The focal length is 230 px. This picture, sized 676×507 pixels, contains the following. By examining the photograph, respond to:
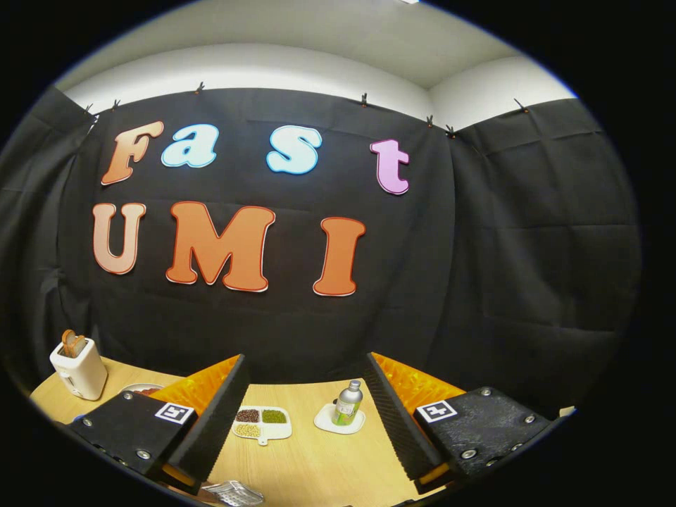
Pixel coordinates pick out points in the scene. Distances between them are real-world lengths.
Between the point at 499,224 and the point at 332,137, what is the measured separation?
771mm

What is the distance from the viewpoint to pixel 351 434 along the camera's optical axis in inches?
16.65

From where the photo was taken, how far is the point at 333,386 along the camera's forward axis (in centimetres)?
68.5

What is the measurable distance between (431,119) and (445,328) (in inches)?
46.32

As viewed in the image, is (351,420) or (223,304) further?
(223,304)

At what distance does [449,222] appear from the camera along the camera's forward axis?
947mm

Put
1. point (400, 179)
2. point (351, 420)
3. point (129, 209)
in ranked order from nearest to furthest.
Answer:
point (351, 420) → point (129, 209) → point (400, 179)

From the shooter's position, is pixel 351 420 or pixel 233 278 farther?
pixel 233 278

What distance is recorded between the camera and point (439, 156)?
3.069ft

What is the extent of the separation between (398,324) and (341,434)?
0.566 metres

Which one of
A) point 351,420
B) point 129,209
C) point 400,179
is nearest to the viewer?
point 351,420

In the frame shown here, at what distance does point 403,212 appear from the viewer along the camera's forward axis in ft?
2.876

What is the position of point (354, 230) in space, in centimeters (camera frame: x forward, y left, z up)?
(82.2, -6.0, 9.4)

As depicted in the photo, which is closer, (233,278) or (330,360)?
(233,278)

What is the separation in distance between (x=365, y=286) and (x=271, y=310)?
0.353 m

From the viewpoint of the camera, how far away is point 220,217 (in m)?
0.686

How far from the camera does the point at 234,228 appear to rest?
0.702 m

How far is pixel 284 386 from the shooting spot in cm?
65.1

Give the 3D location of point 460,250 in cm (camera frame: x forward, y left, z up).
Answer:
(93.6, -55.1, 2.2)

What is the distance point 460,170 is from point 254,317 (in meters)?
1.147

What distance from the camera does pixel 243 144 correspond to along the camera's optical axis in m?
0.692

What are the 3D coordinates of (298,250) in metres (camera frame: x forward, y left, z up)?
(0.769, 0.133, 0.013)

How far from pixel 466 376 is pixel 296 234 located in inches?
39.31
